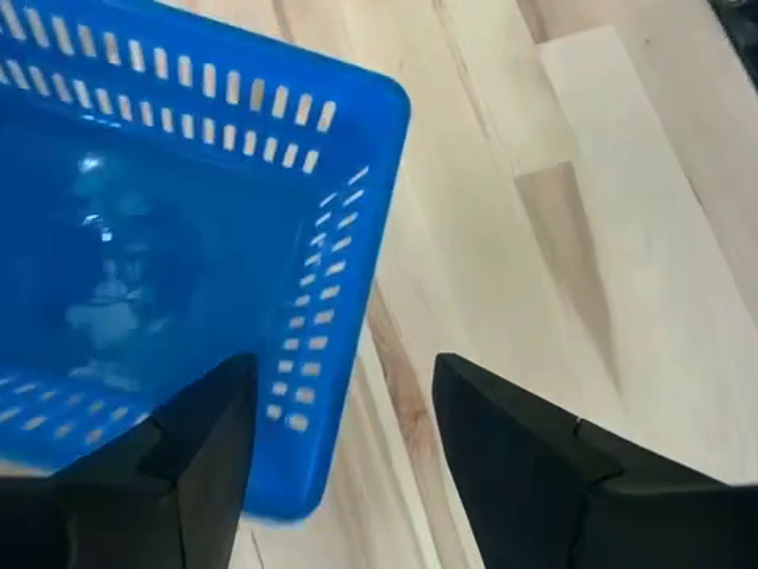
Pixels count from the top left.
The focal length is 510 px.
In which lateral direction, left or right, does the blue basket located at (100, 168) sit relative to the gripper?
left
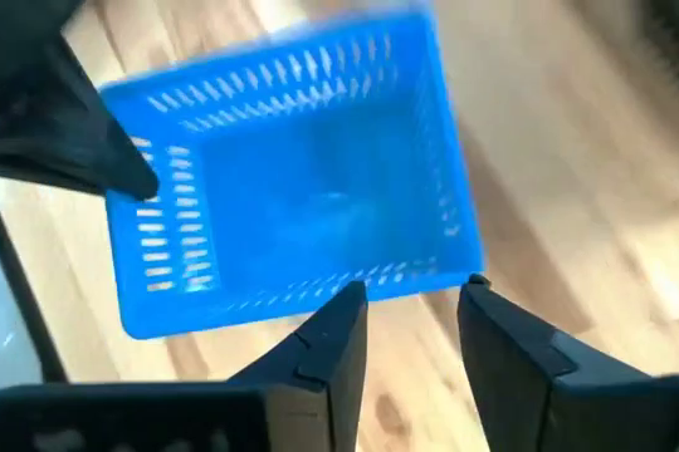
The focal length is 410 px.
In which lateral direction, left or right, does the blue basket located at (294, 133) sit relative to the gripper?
left
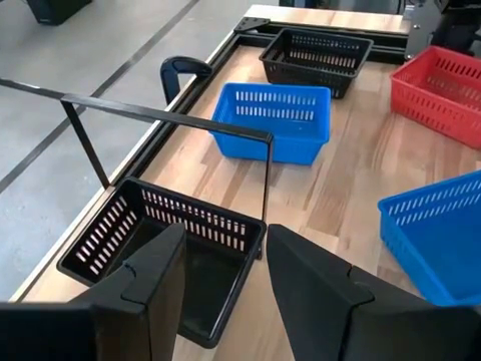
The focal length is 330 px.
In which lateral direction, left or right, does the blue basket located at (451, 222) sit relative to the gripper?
right
